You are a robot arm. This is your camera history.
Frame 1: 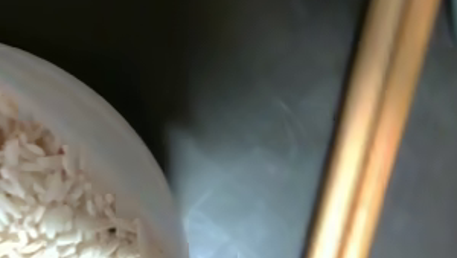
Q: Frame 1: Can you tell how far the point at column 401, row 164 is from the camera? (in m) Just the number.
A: 0.13
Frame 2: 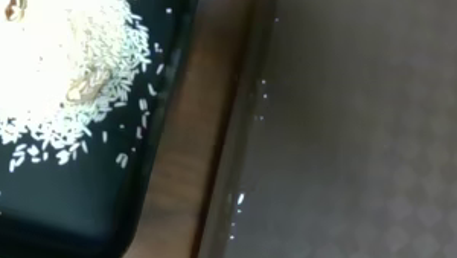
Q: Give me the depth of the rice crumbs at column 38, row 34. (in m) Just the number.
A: 0.26
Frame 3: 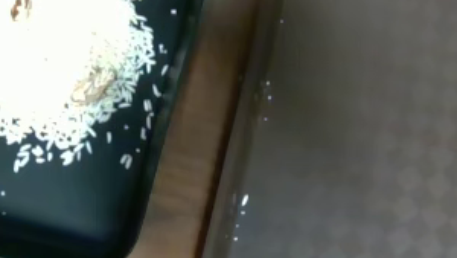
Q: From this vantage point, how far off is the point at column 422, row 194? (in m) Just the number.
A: 0.28
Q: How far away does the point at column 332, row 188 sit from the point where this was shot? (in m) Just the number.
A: 0.28
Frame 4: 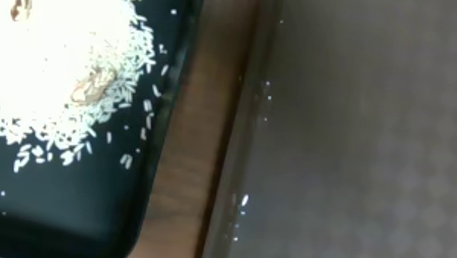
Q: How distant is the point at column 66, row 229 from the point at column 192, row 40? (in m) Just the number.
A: 0.12
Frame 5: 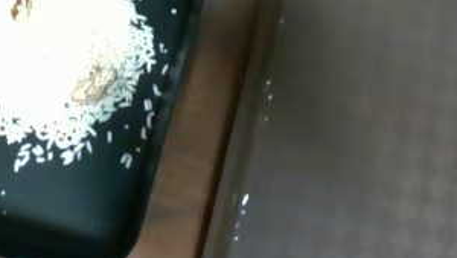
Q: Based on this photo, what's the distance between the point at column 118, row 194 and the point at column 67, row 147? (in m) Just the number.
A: 0.04
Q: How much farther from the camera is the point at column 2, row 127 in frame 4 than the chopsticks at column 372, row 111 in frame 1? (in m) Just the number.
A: 0.13
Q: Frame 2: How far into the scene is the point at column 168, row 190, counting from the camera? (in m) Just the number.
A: 0.26
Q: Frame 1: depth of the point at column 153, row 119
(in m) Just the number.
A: 0.12
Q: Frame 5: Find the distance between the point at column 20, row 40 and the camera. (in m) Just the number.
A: 0.26
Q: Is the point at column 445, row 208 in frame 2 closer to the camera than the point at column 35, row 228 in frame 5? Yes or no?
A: no
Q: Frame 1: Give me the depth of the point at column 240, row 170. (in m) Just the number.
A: 0.13
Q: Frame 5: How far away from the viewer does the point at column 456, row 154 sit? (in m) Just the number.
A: 0.29
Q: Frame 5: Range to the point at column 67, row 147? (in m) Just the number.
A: 0.26
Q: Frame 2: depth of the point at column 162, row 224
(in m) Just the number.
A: 0.26
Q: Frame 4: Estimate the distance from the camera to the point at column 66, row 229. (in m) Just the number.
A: 0.25
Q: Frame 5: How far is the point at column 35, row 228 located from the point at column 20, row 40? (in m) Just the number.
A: 0.10
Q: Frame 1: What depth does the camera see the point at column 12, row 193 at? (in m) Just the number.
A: 0.11
